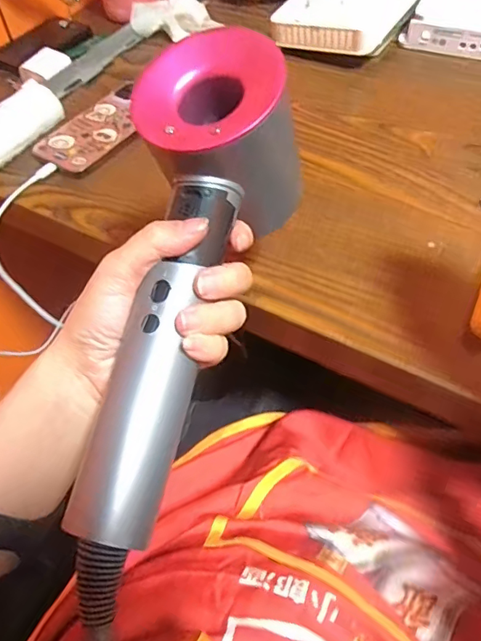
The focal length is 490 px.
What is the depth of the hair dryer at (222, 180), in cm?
24.9
